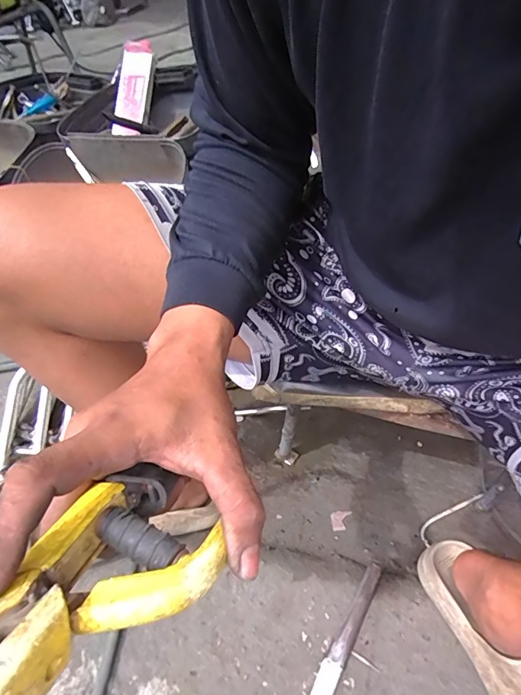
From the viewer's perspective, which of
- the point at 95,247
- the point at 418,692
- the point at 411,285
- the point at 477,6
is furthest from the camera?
the point at 418,692

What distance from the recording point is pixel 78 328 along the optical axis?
407 mm

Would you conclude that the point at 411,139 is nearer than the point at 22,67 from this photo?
Yes

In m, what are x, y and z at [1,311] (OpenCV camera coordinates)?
(-0.223, -0.031, 0.373)

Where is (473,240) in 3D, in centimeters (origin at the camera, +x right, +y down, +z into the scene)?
(12.8, -6.5, 26.0)

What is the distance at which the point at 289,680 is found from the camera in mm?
549

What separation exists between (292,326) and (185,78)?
1.062 m

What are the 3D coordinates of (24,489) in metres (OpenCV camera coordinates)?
(-0.096, 0.058, 0.177)

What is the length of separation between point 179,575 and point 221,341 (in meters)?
0.147

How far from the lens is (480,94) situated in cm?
19.6

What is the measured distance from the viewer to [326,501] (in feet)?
2.474

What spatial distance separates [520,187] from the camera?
217mm

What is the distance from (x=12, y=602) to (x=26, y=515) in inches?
1.22

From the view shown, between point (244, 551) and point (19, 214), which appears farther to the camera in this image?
point (19, 214)

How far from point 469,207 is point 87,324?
320 mm

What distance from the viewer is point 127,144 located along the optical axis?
960mm

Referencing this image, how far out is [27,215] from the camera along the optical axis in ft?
1.123

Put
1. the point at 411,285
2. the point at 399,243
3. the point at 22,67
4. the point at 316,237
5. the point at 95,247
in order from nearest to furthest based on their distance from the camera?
the point at 399,243, the point at 411,285, the point at 95,247, the point at 316,237, the point at 22,67

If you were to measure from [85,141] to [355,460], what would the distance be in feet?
2.988

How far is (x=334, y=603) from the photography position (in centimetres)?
61.0

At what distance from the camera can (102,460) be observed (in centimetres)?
20.7

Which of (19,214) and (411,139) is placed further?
(19,214)

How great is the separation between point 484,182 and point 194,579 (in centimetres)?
24.0
